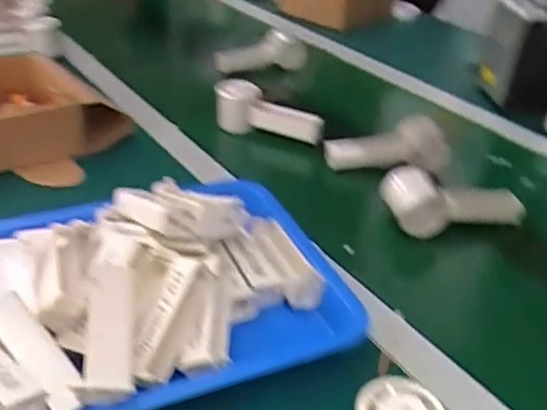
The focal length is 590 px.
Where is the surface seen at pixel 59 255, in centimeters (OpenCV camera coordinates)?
(-19.1, 4.5, 52.8)

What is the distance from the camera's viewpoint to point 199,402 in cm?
47.9

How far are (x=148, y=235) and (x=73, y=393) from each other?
163mm

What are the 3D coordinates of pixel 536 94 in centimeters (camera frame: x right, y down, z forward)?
(41.1, -17.3, 93.5)

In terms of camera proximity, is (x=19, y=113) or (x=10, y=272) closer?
(x=10, y=272)

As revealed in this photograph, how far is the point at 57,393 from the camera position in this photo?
1.327 ft

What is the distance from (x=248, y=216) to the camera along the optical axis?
22.52 inches

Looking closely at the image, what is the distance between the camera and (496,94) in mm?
948

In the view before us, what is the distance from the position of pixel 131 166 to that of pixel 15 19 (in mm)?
487

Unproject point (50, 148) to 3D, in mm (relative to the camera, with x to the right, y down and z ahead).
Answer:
(-269, -68, 711)

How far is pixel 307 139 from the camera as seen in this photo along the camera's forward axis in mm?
809

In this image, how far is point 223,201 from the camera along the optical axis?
55.5 centimetres

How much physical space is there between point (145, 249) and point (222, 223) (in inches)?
3.12

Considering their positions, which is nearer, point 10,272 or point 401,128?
point 10,272

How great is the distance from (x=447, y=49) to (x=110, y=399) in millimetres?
1280

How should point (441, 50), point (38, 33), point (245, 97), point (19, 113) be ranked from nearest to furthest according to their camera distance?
point (19, 113) < point (245, 97) < point (38, 33) < point (441, 50)

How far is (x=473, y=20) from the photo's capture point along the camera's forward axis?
6.011 feet

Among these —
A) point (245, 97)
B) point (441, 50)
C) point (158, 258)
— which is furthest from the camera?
point (441, 50)

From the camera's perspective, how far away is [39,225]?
1.912 feet

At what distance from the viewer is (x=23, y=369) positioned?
0.41 metres

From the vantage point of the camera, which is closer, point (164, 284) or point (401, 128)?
point (164, 284)

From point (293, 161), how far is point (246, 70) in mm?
223

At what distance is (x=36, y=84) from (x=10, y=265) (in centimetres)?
48.3
